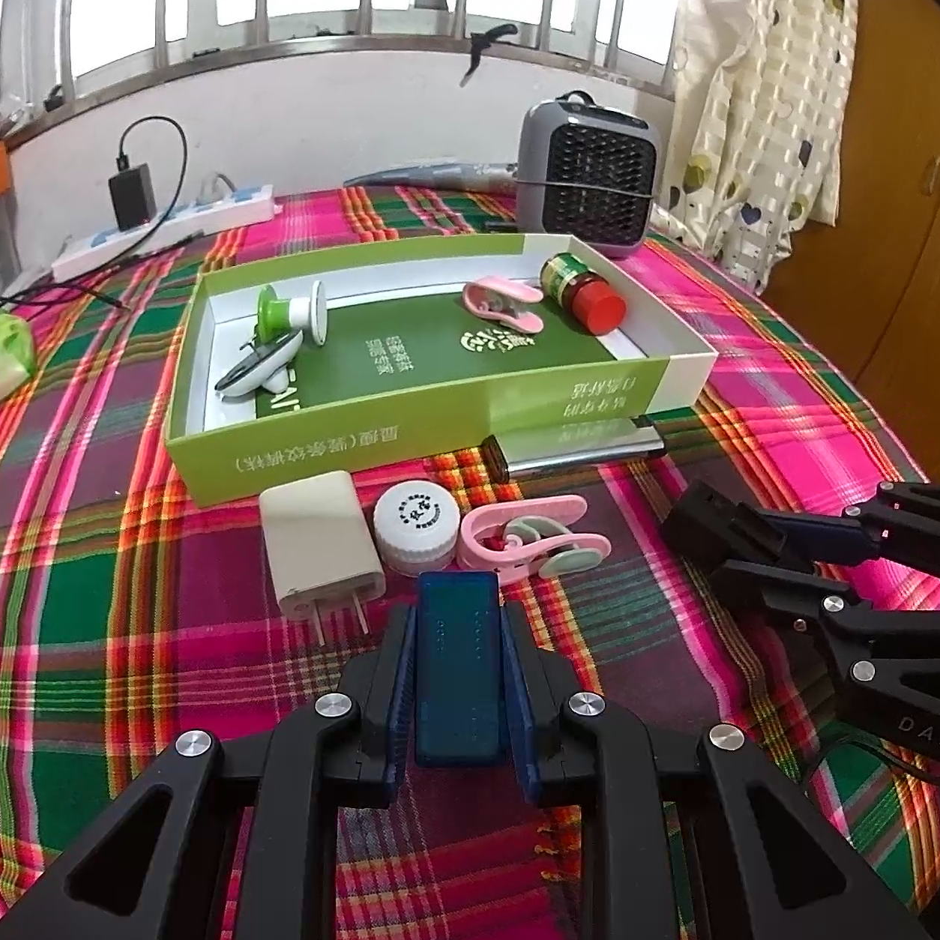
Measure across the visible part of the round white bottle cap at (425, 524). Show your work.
Real size: about 2.7 cm
Edge pixels: (375, 538), (460, 515)
Size in pixels = sqrt((460 - 375)^2 + (538 - 515)^2) = 88 px
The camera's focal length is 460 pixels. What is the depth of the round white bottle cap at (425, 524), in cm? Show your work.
Distance = focal length * real size / size in pixels = 460 * 2.7 / 88 = 14.1 cm
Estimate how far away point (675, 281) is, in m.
0.332
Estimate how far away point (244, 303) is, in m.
0.233
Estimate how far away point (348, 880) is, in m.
0.087
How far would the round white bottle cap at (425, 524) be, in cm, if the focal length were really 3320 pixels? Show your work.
Distance = focal length * real size / size in pixels = 3320 * 2.7 / 88 = 101.9 cm
